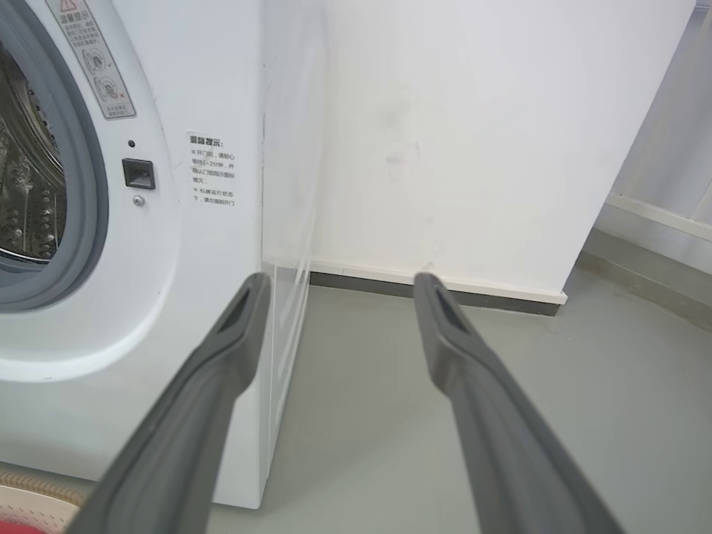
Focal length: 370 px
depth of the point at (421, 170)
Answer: about 86.7 cm
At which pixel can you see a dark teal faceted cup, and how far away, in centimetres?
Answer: This photo doesn't show any dark teal faceted cup.
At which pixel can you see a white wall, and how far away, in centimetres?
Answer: (457, 133), 82.5 cm
